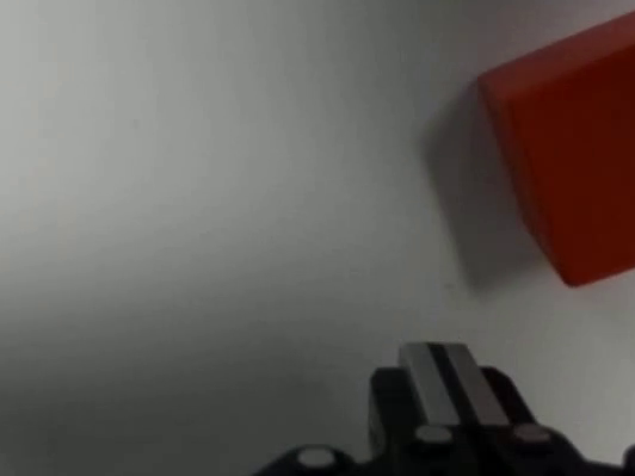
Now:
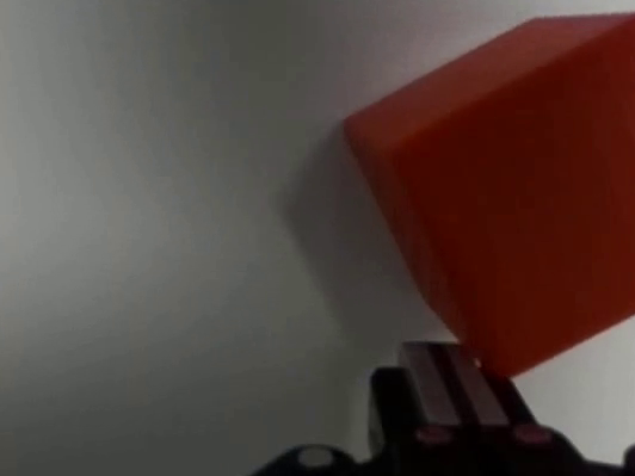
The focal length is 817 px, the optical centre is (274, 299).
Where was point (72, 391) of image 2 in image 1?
[285, 206]
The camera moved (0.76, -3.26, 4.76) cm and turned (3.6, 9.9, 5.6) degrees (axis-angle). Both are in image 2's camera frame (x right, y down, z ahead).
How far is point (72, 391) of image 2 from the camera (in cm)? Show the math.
In image 1: (285, 206)
Lens distortion: small
Corrected for the turn = (285, 206) rotated by (-3.6, -9.9, -5.6) degrees = (136, 263)
Disparity in y = 263 - 391 = -128 px
Pixels from centre = 263 - 299 = -36 px
Depth = (focal length * move down - pixels from centre * move ahead) / disparity = (817 * (-3.26) - (-36) * 4.76) / (-128) = (-2663.42 - (-171.36)) / (-128) = -2492.06 / (-128) = 19.5 cm
